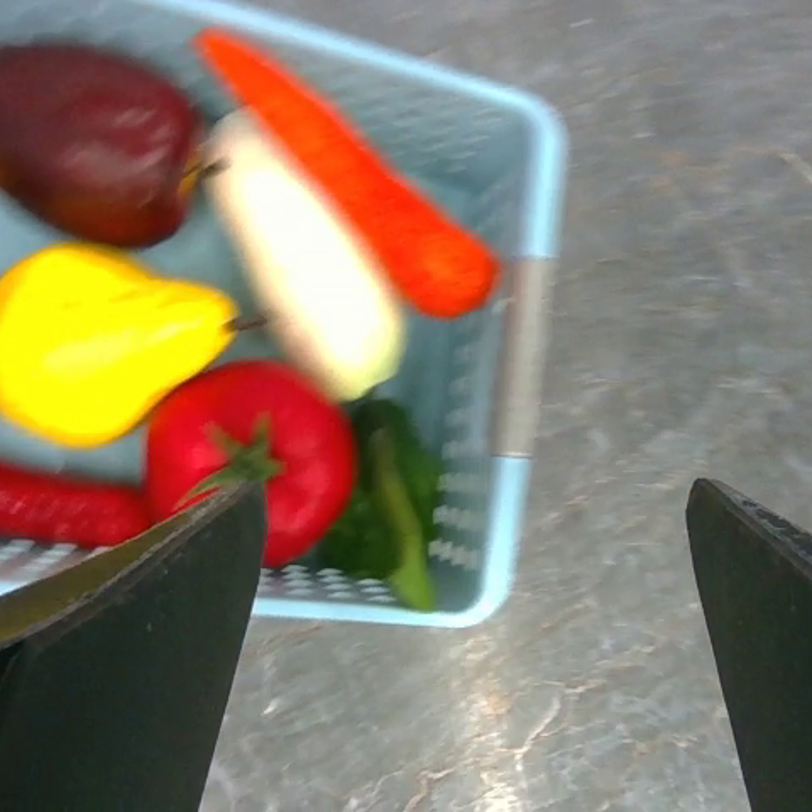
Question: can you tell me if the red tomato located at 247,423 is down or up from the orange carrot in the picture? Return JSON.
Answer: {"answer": "down"}

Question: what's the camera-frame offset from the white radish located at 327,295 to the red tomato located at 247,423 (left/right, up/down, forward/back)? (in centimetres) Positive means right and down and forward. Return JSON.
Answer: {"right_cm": -2.4, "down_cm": 5.1, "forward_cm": -2.5}

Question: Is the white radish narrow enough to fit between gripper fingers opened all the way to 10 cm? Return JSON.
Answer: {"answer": true}

